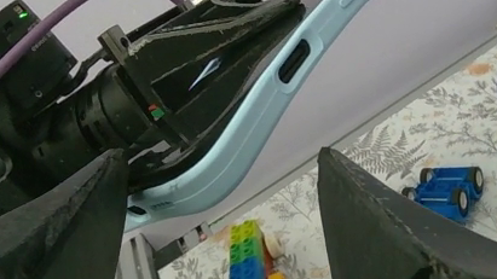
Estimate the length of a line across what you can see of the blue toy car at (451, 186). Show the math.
Actual size ≈ 6.2 cm
Edges: (421, 171), (478, 200)
Apparent size = √((478 − 421)² + (200 − 171)²) = 64 px
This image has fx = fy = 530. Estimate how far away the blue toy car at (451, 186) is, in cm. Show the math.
Distance = focal length × actual size / apparent size = 530 × 6.2 / 64 = 51.3 cm
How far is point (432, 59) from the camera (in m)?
0.843
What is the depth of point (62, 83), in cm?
31.6
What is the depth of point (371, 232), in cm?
9.5
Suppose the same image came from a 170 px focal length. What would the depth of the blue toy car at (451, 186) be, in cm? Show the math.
Distance = focal length × actual size / apparent size = 170 × 6.2 / 64 = 16.5 cm
